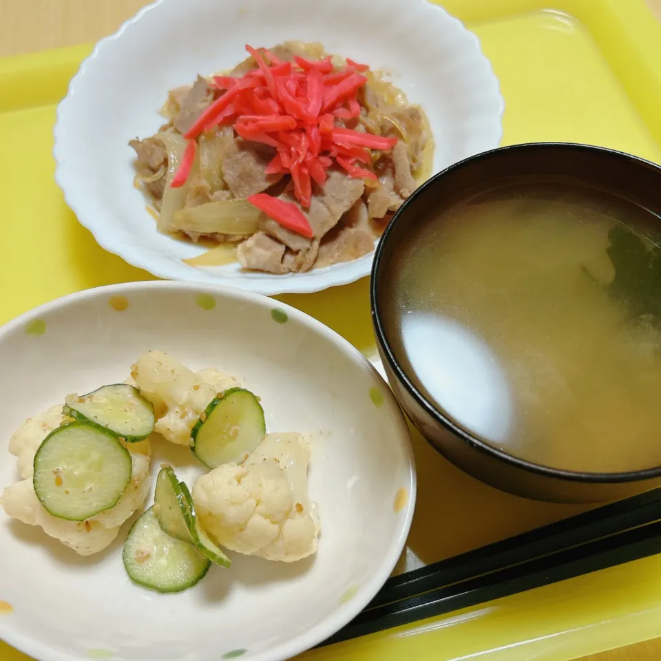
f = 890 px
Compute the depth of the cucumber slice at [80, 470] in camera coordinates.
27 cm
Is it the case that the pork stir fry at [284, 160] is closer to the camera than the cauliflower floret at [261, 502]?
no
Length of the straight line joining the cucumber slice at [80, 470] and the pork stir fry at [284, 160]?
17 cm
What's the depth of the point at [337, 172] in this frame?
38 cm
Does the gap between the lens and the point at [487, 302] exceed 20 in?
no
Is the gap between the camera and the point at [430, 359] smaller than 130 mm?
no
